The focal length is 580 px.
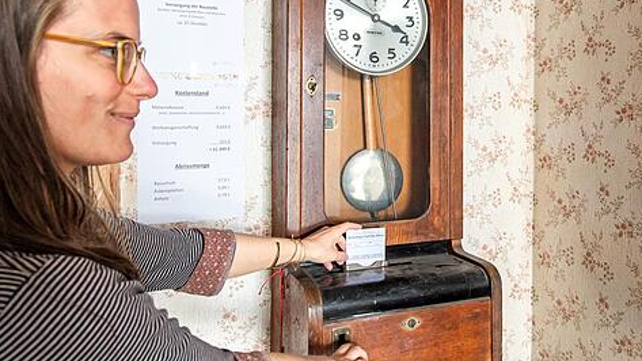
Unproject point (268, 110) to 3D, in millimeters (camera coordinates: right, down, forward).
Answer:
(-110, -150, 1277)

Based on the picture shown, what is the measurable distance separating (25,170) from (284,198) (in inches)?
21.4

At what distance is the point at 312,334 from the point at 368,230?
224 mm

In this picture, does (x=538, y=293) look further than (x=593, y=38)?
Yes

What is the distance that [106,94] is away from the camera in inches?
27.7

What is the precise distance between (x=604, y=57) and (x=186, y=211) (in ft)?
3.12

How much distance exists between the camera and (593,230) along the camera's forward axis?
127cm

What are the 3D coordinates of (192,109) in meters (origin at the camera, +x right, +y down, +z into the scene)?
(-0.26, -0.14, 1.23)

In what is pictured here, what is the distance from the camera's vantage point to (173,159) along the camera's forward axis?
1.22m

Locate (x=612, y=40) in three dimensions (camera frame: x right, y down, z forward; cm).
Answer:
(63, -30, 119)

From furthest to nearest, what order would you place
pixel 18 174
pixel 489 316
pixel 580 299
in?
pixel 580 299 > pixel 489 316 > pixel 18 174

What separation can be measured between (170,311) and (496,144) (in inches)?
33.3

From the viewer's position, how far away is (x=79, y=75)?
2.20ft

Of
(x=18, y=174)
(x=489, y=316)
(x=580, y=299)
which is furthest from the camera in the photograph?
(x=580, y=299)

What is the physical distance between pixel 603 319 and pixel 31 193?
3.78ft

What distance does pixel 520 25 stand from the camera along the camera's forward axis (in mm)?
1438

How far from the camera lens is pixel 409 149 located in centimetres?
120

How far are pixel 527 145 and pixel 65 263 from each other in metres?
1.17

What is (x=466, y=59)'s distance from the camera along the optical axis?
4.57 feet

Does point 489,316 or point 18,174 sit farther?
point 489,316

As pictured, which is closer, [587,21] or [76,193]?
[76,193]

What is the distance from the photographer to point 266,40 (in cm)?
127

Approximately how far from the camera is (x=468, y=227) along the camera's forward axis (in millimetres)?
1414
